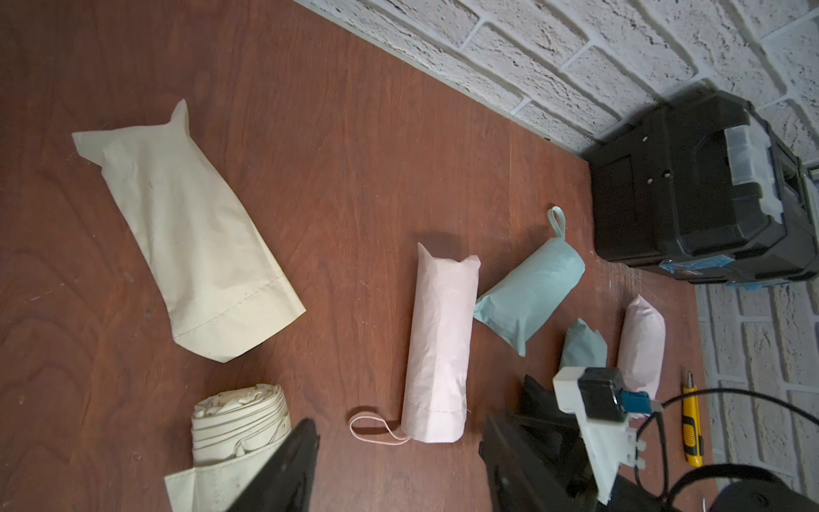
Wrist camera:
the pink pouch at x=433, y=417 fingertip range (centimetres): 19.0
